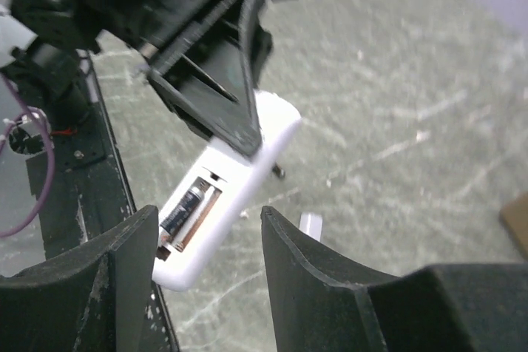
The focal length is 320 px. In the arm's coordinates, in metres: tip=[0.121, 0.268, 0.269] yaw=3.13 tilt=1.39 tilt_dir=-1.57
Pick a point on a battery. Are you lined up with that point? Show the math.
Battery: pixel (174, 222)
Going straight down, the gripper lands at: (216, 247)
Error right in the image: about -0.026 m
Error up in the image: about 0.013 m
Image right, in the arm's axes = (cos(yaw), sin(yaw)) = (cos(3.13), sin(3.13)) = (-1.000, 0.012)
Image up, in the arm's axes = (-sin(yaw), cos(yaw)) = (-0.012, -1.000)
Move = error right * image right + error up * image up = -0.026 * (-1.000, 0.012) + 0.013 * (-0.012, -1.000) = (0.026, -0.013) m
Target = tip + move = (0.121, 0.268) + (0.026, -0.013) = (0.147, 0.255) m
Length of the move = sqrt(0.026^2 + (-0.013)^2) = 0.029 m
Lined up (within 0.02 m)? 0.029 >= 0.02, so no
